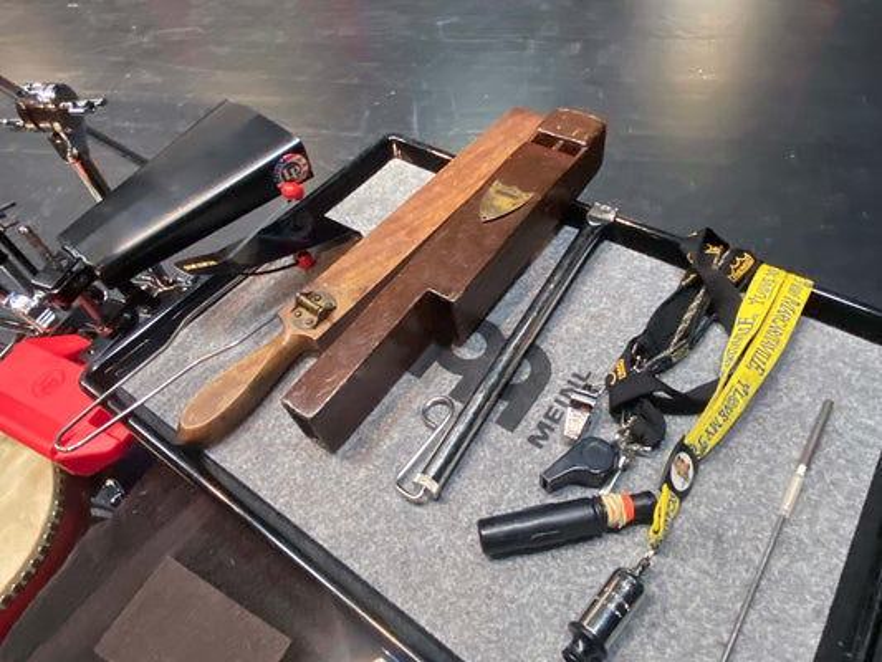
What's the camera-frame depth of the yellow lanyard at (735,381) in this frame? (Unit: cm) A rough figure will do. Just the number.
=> 57
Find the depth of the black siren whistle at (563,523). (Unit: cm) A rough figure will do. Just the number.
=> 53
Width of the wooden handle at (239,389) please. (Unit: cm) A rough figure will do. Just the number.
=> 3
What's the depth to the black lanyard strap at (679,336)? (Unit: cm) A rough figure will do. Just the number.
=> 61
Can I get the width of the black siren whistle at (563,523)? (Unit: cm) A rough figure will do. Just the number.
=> 3
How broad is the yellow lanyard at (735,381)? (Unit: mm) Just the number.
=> 26
